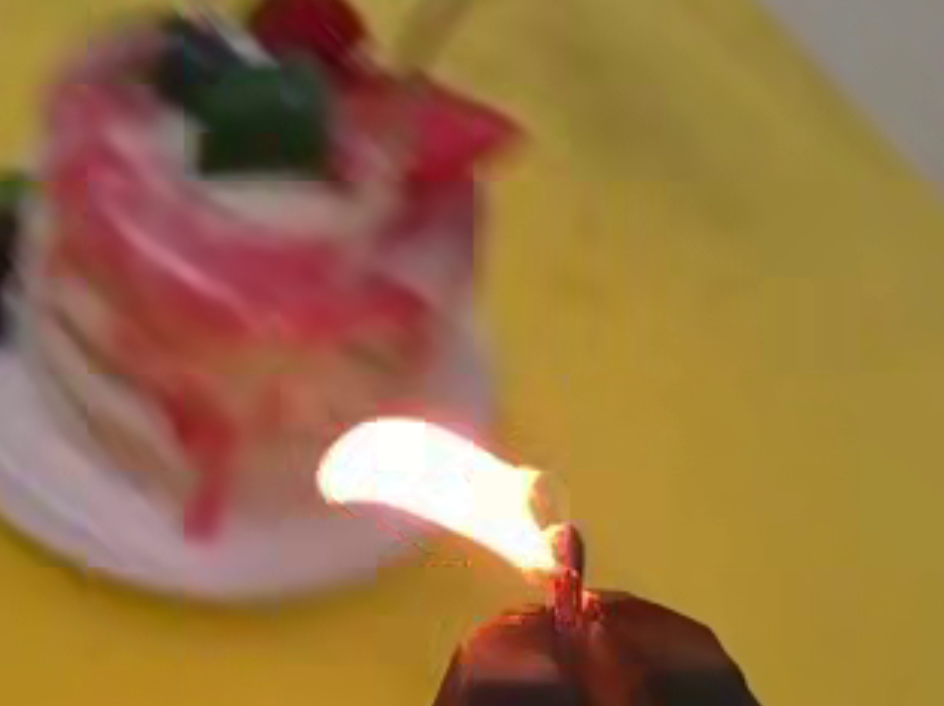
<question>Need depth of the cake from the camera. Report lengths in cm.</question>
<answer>18.9 cm.</answer>
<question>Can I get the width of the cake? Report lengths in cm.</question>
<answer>8.4 cm.</answer>
